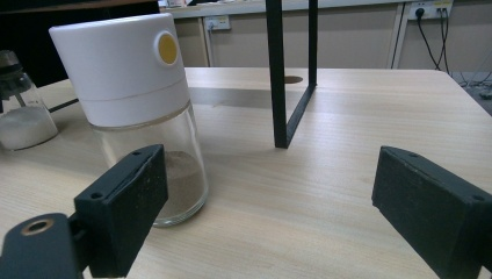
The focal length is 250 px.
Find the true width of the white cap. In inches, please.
2.8
